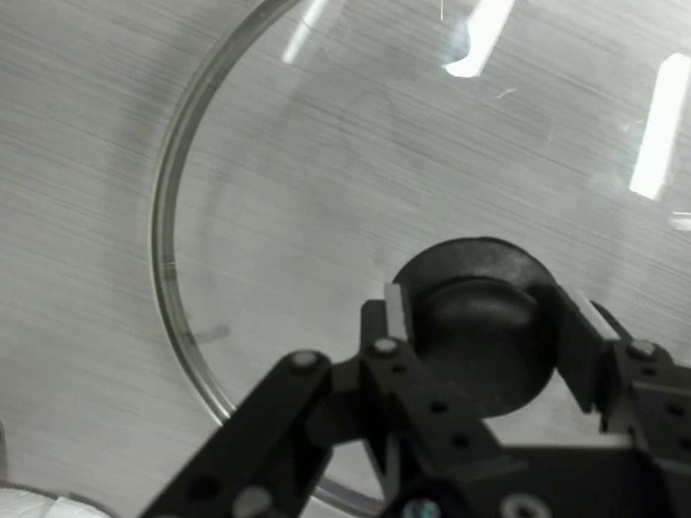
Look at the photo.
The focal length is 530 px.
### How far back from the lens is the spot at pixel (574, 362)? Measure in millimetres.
146

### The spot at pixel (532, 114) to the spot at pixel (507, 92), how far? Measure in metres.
0.015

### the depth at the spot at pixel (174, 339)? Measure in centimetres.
22.6

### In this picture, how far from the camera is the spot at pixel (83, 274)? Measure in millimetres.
273

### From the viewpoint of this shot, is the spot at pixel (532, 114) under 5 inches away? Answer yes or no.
no

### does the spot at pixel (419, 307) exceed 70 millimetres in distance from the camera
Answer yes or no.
yes

